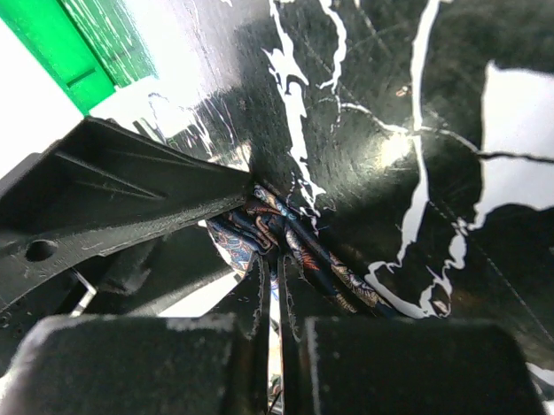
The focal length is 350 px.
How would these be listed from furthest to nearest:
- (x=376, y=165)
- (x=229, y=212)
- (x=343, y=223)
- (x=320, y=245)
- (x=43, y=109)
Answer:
(x=43, y=109), (x=229, y=212), (x=320, y=245), (x=343, y=223), (x=376, y=165)

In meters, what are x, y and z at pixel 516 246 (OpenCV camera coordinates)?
(0.033, 0.005, 0.048)

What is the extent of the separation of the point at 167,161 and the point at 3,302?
7.8cm

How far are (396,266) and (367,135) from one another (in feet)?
0.127

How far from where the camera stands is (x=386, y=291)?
0.101m

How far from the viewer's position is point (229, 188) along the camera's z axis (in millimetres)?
140

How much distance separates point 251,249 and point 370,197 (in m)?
0.075

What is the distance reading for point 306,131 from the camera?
3.14 inches

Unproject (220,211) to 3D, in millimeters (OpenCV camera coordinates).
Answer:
(-23, 1, 140)

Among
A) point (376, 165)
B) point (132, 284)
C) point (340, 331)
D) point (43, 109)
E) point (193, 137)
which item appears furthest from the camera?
point (43, 109)

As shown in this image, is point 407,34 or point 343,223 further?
point 343,223

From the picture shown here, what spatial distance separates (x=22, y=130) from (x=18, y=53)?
0.492 ft

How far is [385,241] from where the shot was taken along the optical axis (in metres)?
0.081

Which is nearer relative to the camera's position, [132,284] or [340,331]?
[340,331]

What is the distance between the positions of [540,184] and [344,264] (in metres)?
0.083

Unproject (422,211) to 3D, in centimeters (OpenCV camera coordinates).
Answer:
(2.6, 0.1, 6.1)

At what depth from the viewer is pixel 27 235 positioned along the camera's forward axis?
0.407 ft

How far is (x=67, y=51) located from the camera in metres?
0.431

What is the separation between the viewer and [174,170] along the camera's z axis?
0.488 feet

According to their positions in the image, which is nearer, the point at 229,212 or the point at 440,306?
the point at 440,306

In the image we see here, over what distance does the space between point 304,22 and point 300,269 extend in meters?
0.083

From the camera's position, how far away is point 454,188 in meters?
0.051

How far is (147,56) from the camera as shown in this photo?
17.8 cm
